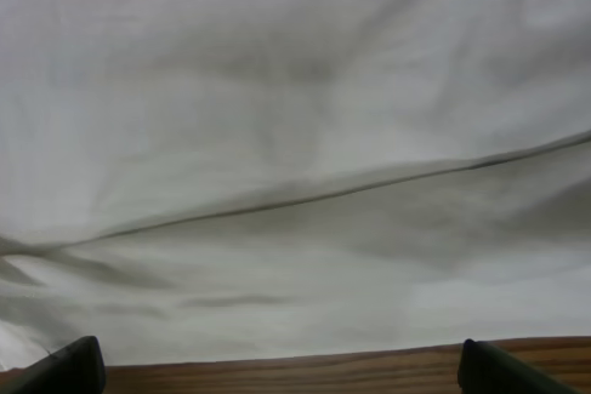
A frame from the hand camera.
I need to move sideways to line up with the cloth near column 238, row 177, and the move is 1.0 in left.
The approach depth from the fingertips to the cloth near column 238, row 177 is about 4.2 in.
